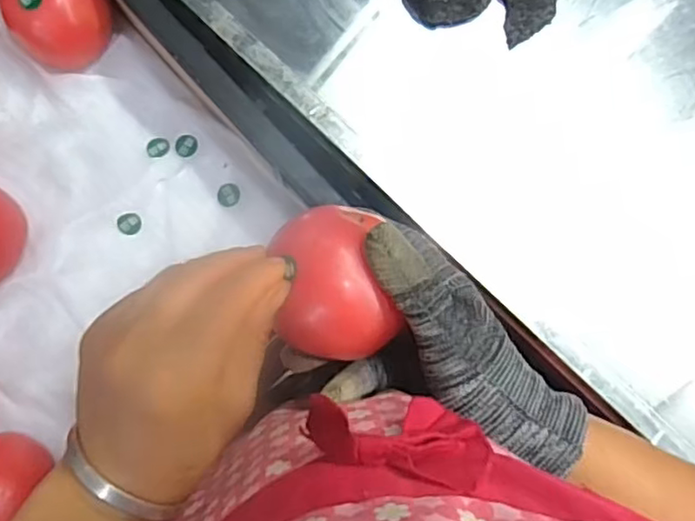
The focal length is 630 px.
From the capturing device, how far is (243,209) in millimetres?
443

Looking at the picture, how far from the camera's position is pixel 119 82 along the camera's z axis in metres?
0.442

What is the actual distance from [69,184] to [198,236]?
0.101 m

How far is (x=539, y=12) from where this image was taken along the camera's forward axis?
458 mm

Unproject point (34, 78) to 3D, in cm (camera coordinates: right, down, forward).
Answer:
(-23.0, -13.4, 43.9)

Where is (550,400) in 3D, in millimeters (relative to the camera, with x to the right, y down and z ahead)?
(90, 61, 293)

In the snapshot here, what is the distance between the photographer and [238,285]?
0.274m

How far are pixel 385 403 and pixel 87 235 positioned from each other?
0.259m

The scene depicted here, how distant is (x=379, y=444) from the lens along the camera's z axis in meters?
0.233

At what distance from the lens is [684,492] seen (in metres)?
0.289

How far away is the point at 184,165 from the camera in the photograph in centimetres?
44.0

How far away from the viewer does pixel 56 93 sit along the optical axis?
43.8 cm

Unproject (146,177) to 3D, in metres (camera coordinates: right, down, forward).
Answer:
(-0.145, -0.061, 0.441)

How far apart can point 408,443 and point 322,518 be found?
0.046 m

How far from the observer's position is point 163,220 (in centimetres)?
44.3
